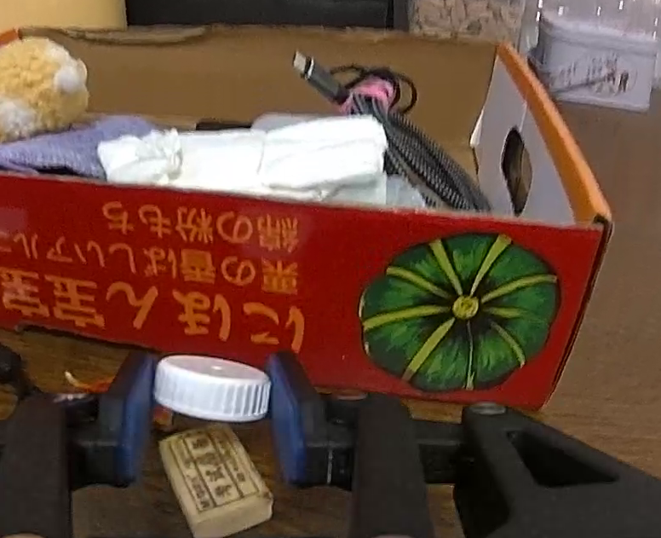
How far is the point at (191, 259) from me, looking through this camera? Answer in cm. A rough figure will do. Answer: 18 centimetres or so.
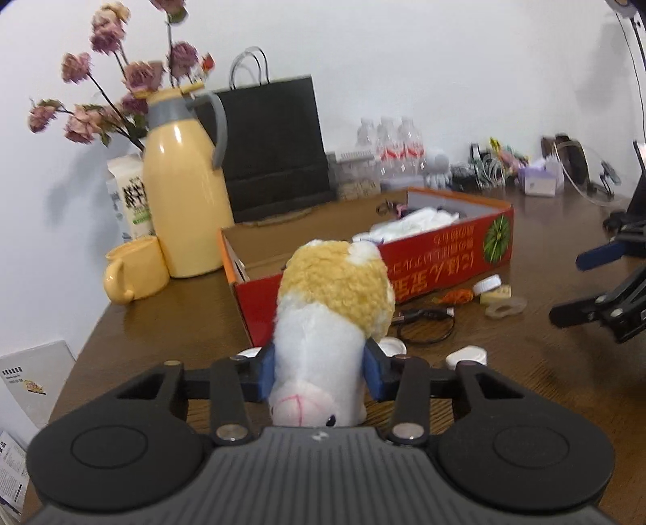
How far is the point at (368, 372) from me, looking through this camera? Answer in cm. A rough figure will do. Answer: 12 centimetres or so.
